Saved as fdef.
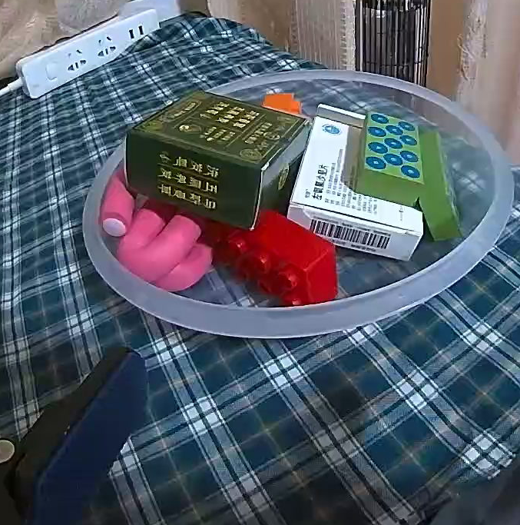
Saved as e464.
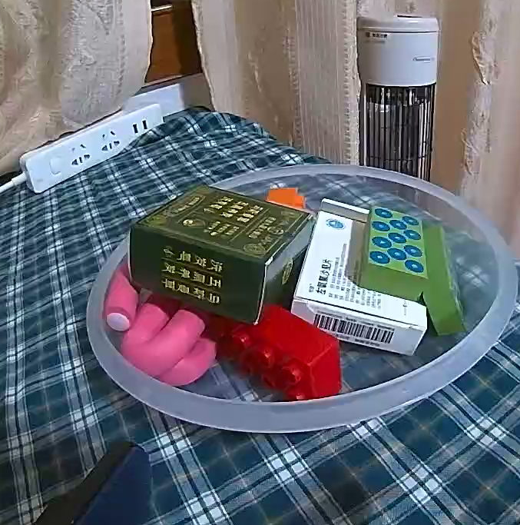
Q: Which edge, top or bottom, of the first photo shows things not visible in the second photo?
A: bottom
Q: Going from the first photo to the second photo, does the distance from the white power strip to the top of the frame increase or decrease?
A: increase
